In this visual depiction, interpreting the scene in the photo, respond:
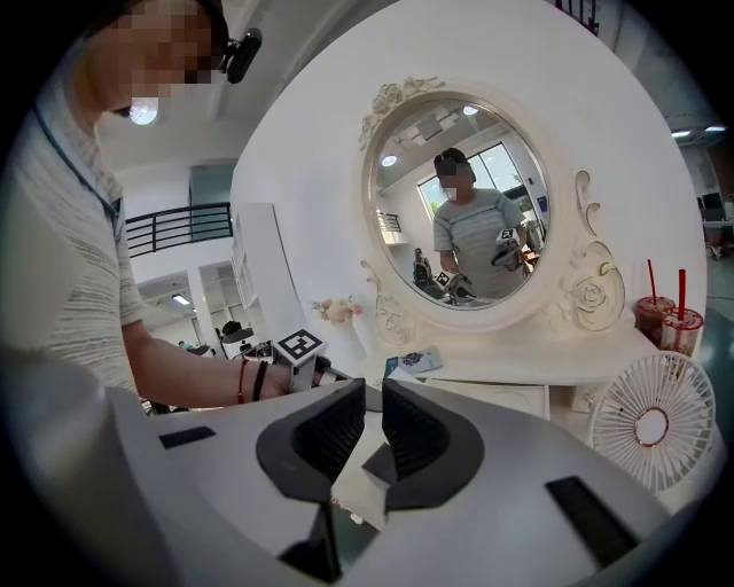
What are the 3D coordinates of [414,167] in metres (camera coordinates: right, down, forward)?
(0.125, -0.356, 0.414)

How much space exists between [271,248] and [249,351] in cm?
77.8

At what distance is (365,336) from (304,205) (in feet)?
2.429

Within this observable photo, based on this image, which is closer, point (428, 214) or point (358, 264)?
point (428, 214)

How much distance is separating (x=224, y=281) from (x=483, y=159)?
4.996 metres

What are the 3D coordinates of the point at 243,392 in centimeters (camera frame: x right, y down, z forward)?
(-16.6, 12.9, 18.1)

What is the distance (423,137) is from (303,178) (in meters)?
0.687

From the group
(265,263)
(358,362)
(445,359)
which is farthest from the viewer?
(265,263)

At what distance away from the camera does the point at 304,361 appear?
0.220 m

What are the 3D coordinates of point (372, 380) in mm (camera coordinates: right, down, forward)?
(7, 274, 525)

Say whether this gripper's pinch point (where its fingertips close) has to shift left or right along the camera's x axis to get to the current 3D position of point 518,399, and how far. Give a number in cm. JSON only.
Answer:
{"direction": "right", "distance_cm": 25.7}

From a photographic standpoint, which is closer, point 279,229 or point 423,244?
point 423,244

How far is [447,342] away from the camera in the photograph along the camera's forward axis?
0.452 metres

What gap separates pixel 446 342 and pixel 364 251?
1.234ft

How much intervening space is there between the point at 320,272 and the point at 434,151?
2.285ft

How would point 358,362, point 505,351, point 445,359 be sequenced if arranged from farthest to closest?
1. point 358,362
2. point 445,359
3. point 505,351

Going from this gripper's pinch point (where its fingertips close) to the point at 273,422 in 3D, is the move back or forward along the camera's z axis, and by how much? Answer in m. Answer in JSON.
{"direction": "back", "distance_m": 0.053}

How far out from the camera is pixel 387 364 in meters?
0.491

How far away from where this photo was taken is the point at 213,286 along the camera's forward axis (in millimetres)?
3320

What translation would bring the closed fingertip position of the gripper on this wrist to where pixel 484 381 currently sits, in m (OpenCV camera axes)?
(0.234, 0.118, 0.179)

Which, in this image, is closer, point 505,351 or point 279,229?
point 505,351

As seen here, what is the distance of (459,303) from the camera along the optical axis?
16.82 inches

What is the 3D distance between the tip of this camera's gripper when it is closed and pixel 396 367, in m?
0.382

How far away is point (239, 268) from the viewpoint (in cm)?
137.4

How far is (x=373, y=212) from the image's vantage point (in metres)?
0.523

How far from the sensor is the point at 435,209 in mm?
418

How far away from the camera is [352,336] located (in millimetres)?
637
